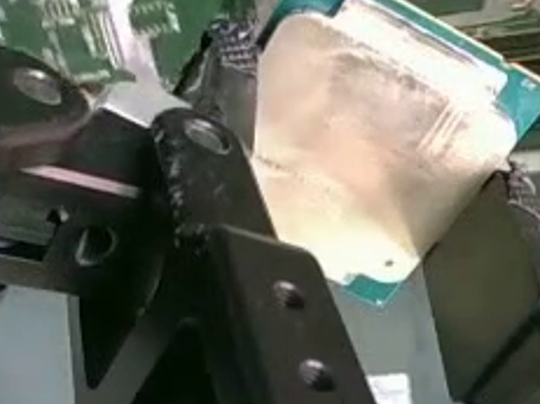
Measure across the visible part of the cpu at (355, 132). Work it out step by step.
True size: about 4.0 cm
Edge pixels: (255, 75), (468, 196)
Size in the image = sqrt((468 - 255)^2 + (196 - 75)^2) = 245 px
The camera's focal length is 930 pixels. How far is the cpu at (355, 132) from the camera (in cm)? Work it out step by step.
Distance from the camera = focal length * true size / size in the image = 930 * 4.0 / 245 = 15.2 cm
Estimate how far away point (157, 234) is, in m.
0.103
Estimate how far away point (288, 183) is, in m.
0.150
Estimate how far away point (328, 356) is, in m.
0.083
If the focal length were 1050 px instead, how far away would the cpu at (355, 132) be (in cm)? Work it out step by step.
Distance from the camera = focal length * true size / size in the image = 1050 * 4.0 / 245 = 17.1 cm
